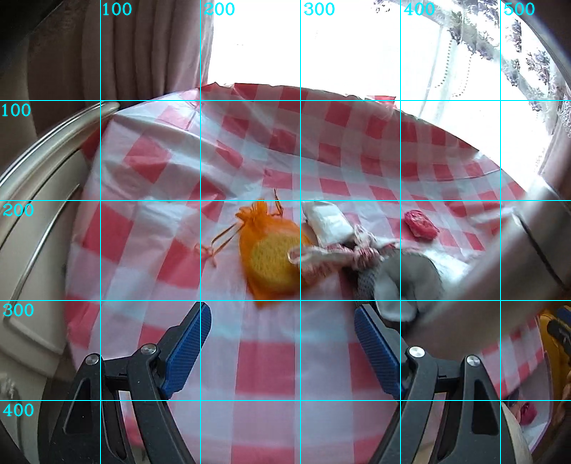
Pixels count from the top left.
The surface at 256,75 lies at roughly 0.41 m from the camera.
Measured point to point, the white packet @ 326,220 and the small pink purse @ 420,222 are 0.19 m apart.
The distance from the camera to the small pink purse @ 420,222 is 0.33 m.
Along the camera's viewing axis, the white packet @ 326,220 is 0.29 m out.
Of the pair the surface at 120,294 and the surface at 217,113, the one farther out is the surface at 217,113.
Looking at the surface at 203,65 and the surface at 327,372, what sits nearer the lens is the surface at 327,372.
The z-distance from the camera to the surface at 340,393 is 0.17 m.
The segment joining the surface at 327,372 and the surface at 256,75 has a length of 0.59 m.
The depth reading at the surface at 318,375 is 0.19 m.
